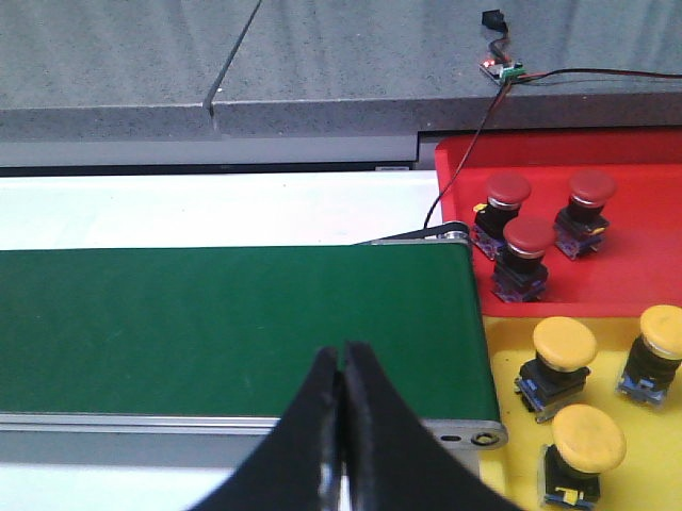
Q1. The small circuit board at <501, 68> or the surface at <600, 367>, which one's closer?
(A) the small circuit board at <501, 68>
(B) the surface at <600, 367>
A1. B

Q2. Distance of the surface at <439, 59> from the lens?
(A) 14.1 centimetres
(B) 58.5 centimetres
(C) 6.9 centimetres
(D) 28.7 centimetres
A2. B

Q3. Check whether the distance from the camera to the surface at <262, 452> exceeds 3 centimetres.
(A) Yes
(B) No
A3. A

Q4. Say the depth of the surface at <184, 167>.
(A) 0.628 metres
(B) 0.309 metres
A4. A

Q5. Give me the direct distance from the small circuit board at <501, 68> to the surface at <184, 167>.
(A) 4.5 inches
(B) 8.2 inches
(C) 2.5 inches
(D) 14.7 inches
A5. D

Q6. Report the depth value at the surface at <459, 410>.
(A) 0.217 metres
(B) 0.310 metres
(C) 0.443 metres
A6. B

